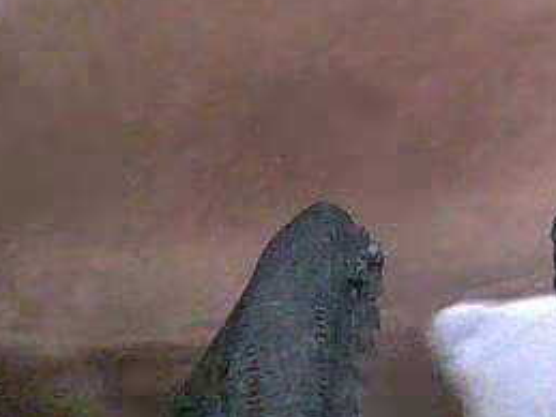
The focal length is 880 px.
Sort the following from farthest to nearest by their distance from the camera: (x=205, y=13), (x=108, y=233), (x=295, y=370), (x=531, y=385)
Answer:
(x=205, y=13) → (x=108, y=233) → (x=531, y=385) → (x=295, y=370)

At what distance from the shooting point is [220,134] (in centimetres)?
42.3

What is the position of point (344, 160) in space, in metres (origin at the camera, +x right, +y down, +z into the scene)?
(0.031, -0.022, 0.401)

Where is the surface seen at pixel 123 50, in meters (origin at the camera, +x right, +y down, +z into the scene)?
(-0.080, -0.084, 0.476)

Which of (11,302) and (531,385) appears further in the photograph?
(11,302)

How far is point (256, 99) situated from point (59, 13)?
0.508ft

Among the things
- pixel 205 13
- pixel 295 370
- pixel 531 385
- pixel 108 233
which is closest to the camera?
pixel 295 370

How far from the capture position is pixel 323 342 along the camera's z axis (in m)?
0.07

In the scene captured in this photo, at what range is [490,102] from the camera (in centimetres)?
41.1

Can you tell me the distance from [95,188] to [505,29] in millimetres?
219

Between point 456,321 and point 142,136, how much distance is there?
0.17 meters

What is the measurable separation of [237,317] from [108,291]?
333mm

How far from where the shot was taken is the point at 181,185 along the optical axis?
1.348ft

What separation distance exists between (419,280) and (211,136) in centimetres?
12.1

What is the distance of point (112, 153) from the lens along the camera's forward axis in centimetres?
43.0

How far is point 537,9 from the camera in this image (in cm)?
45.1

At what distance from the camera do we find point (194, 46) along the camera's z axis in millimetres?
467

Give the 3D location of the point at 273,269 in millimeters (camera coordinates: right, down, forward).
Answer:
(0, 6, 84)

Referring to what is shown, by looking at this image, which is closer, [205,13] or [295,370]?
[295,370]

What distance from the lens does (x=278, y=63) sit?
44.6 centimetres

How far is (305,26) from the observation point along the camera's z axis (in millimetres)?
464

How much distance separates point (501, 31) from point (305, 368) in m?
0.40

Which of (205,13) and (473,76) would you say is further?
(205,13)
